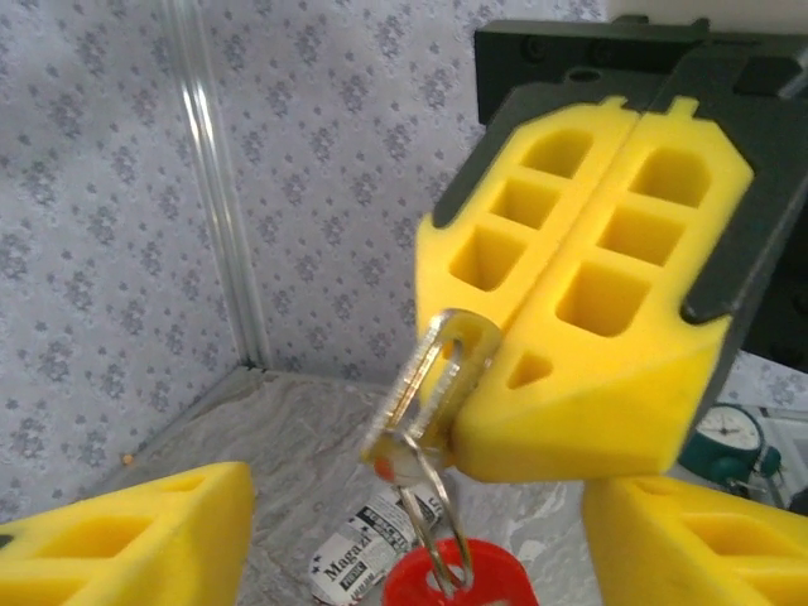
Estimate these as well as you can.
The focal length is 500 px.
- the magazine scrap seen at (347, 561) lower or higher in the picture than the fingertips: lower
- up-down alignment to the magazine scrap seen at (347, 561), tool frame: down by 33.7 cm
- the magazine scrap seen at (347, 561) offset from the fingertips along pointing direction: 23.7 cm
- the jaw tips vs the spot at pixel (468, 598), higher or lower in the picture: higher
